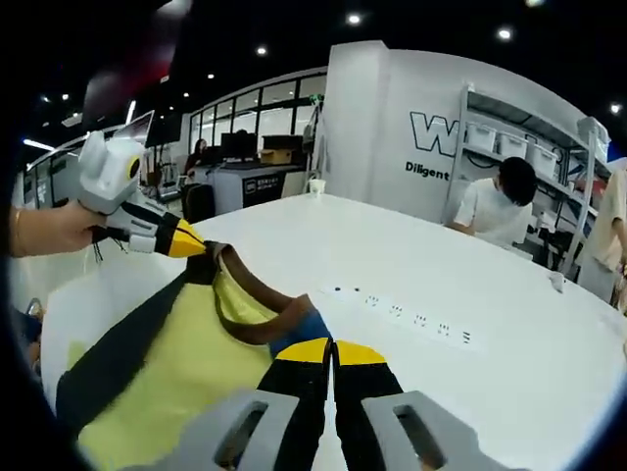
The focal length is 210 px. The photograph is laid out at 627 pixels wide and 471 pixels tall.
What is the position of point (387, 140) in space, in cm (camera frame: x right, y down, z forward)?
(75.5, -124.8, 217.3)

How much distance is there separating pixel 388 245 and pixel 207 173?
95.43 inches

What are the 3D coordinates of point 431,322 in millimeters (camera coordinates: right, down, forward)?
(168, 121, 278)

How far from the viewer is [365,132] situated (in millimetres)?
2107

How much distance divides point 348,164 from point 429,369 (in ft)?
7.92

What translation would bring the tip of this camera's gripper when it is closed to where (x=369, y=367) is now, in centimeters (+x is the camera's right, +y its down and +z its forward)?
(0.9, -0.1, -4.8)

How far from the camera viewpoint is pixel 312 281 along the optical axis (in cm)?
35.8

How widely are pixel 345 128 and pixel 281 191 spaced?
3.549ft

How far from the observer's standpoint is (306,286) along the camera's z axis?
1.127 feet

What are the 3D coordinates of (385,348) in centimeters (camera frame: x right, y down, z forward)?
(7.9, 13.3, 23.5)

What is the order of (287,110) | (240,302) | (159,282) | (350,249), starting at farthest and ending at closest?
(287,110) > (350,249) > (159,282) > (240,302)

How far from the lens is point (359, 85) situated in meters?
1.90

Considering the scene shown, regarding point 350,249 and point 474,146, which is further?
point 474,146

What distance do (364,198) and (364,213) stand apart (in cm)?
178.8

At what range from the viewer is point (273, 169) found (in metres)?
2.11

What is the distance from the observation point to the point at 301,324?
140 millimetres

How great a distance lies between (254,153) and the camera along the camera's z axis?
2.65 metres

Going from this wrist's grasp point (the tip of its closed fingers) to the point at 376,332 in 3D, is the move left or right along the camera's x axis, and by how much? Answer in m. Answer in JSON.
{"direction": "right", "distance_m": 0.061}

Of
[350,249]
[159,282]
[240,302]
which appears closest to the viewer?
[240,302]

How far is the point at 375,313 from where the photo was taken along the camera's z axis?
0.969ft

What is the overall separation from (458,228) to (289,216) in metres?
0.86

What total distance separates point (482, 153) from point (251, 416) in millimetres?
1987

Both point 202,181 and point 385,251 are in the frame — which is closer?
point 385,251

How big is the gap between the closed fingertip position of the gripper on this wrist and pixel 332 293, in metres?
0.20

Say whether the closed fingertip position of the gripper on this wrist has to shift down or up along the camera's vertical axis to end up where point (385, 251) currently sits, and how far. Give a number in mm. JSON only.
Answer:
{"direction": "up", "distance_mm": 40}

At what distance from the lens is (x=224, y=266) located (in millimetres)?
204

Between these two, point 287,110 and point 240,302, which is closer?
point 240,302
